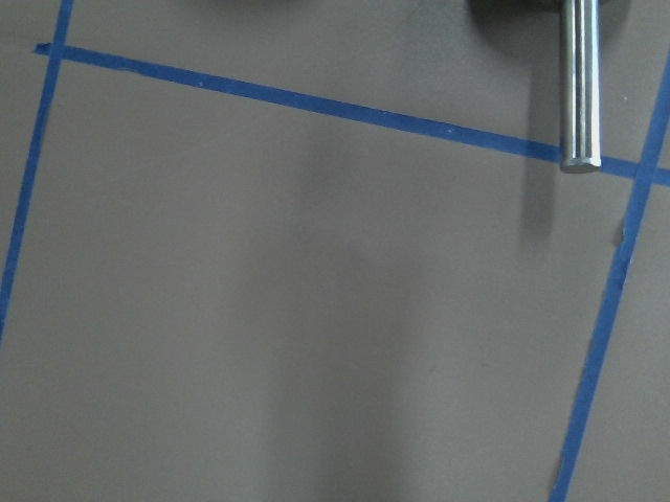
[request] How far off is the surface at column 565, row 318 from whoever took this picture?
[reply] 11.7in
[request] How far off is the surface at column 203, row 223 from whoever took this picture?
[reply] 13.1in
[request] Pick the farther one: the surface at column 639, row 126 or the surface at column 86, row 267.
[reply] The surface at column 86, row 267
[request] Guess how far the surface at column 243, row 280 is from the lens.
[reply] 13.0in
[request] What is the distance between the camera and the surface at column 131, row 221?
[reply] 13.4in
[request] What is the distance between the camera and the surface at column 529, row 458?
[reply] 11.9in
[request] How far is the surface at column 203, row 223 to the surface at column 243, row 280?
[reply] 1.9in
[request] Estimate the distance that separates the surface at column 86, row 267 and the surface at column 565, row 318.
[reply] 12.8in
